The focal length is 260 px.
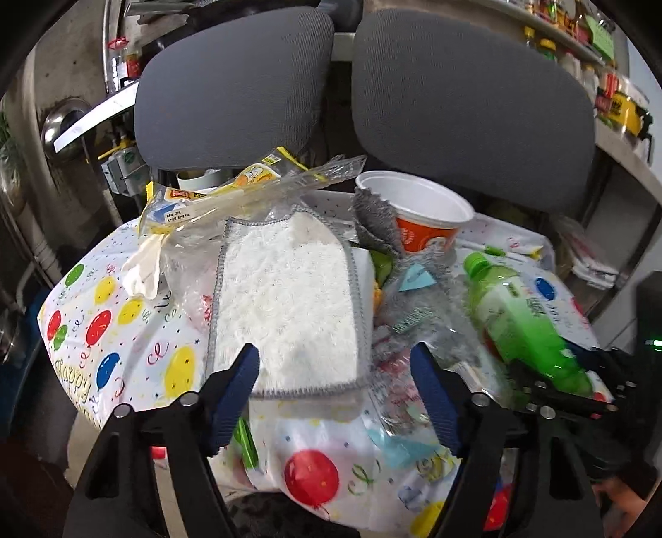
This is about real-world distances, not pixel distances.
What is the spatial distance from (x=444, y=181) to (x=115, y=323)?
0.461 m

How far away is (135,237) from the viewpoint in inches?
13.11

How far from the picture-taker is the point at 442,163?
298 mm

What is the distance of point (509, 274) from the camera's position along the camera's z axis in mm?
200

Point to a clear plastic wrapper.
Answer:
(231, 193)

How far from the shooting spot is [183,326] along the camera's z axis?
0.203 meters

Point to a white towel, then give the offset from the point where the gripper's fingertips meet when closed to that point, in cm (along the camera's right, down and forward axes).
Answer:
(285, 299), offset (-2.9, -2.5, 2.3)

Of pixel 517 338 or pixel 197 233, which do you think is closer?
pixel 517 338

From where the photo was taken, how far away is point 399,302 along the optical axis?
0.209 m

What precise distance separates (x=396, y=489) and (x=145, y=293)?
0.919 ft

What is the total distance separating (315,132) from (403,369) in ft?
0.987

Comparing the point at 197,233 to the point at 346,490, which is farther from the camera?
the point at 197,233

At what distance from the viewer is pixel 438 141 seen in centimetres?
27.7

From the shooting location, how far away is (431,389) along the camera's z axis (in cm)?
8.7

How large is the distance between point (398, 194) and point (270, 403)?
0.286 m

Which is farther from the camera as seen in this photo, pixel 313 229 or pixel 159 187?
pixel 159 187

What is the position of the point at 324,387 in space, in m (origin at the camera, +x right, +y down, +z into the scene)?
(-0.005, 0.052, 0.120)

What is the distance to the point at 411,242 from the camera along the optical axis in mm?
249

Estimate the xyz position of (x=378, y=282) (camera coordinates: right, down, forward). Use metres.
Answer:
(0.039, 0.000, 0.219)
